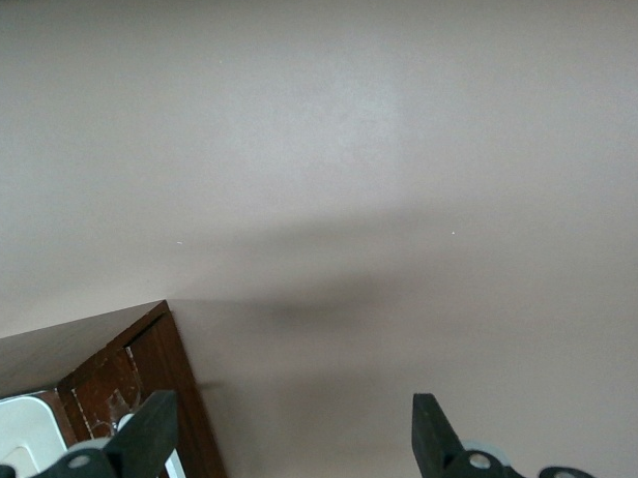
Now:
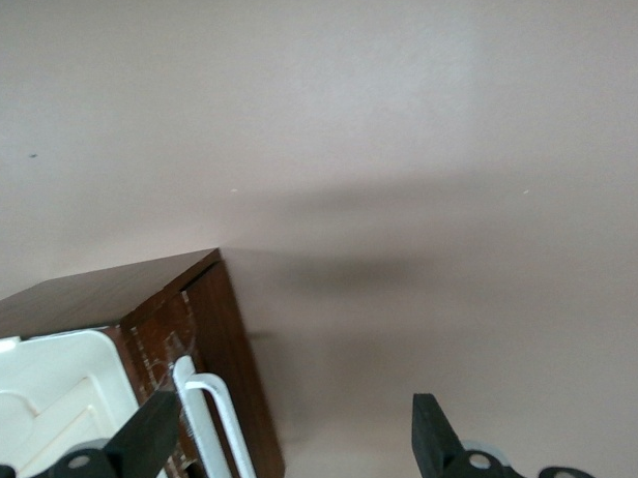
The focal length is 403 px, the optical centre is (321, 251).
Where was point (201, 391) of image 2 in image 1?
hidden
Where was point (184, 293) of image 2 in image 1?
[129, 349]
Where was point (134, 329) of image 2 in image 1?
[73, 391]
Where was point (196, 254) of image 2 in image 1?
[141, 307]
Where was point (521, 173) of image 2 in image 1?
[447, 216]
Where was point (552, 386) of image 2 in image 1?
[495, 413]
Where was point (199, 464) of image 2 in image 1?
out of view
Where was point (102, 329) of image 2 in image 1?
[37, 394]
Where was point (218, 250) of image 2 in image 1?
[164, 302]
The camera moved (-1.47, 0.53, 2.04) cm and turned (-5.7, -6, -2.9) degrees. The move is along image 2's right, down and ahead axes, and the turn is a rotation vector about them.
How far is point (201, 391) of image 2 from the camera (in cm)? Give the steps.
In image 1: hidden, so can't triangulate
Depth by eye ≈ 37.9 cm
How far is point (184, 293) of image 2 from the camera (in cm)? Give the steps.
In image 1: (129, 349)
Lens distortion: small
Without the rotation = (129, 349) rotated by (5.7, 6, 2.9) degrees = (178, 296)
Disparity in x = 178 - 184 = -6 px, too small to triangulate
Depth by eye ≈ 39.9 cm
